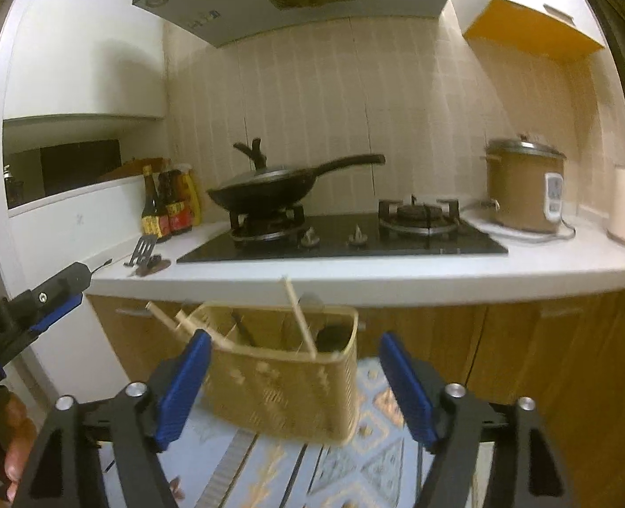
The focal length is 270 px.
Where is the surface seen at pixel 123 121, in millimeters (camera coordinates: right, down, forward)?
(-730, -536, 788)

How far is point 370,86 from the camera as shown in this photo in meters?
0.815

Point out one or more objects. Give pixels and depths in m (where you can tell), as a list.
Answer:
- yellow basket [285,387]: 0.227 m
- rug [341,502]

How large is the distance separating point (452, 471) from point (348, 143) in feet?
3.177

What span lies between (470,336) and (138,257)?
2.335 ft

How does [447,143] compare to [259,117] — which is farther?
[259,117]

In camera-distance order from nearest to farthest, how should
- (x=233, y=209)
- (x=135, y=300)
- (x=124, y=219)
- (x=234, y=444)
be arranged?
1. (x=234, y=444)
2. (x=135, y=300)
3. (x=233, y=209)
4. (x=124, y=219)

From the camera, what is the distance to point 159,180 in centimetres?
85.5

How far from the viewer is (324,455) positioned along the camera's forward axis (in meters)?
0.239

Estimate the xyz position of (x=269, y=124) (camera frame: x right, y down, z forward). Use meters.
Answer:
(-0.153, -0.481, 0.923)

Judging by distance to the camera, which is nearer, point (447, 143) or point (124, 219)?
point (124, 219)

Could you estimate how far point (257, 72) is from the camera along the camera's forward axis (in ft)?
2.807

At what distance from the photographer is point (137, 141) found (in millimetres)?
1000

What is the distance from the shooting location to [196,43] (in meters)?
0.829

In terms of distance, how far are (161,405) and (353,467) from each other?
25.1cm

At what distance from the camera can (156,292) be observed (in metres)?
0.509

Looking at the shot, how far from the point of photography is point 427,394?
0.076 metres

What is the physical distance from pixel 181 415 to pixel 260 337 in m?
0.229
